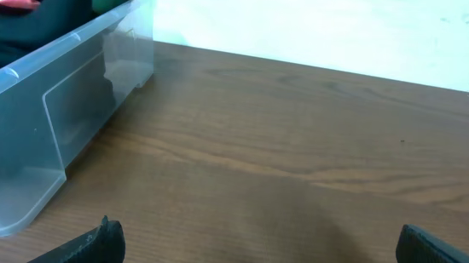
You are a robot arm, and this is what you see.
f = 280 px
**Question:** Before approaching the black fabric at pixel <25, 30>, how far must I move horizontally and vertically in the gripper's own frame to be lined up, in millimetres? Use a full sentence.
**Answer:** It's 205 millimetres left and 63 millimetres up in the gripper's frame.

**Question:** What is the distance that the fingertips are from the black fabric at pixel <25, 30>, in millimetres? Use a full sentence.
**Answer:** The Euclidean distance from the gripper fingertips to the black fabric at pixel <25, 30> is 282 millimetres.

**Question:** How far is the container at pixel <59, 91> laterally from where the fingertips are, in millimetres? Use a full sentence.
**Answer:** To be in line with the container, the fingertips should slide 192 millimetres left.

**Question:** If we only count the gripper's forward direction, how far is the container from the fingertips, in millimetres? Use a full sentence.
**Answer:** To be level with the container, the gripper must still advance 184 millimetres.

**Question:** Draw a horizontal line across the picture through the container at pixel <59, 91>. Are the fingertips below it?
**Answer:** Yes.

